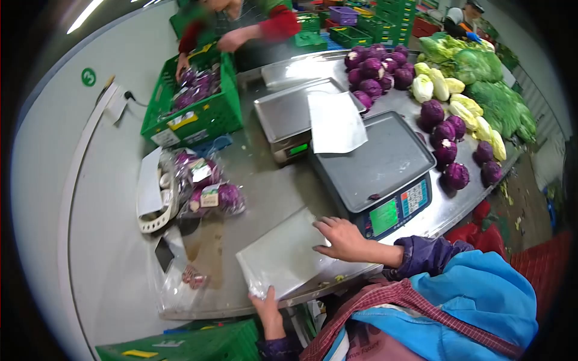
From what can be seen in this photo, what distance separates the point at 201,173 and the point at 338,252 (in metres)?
0.458

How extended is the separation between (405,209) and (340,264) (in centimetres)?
24.8

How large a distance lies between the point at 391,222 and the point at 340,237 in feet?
0.756

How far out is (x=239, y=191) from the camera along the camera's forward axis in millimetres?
583

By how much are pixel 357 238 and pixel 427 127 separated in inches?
26.28

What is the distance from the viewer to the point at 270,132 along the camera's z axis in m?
0.546

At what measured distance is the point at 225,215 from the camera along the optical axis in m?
0.525

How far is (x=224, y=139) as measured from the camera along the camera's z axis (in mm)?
680

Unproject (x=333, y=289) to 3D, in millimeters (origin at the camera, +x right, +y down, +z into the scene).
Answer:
(107, 289, 443)

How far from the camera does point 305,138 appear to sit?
58.2cm

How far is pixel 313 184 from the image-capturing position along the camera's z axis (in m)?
0.590

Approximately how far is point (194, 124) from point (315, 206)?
0.530m

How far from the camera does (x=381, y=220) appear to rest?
18.35 inches

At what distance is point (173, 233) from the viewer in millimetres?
555

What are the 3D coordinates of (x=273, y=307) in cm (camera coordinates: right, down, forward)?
(-5.1, 29.5, 37.0)

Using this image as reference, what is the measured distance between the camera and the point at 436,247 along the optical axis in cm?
25.2

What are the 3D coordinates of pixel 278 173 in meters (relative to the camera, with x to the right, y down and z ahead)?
(-0.052, -0.035, 0.614)
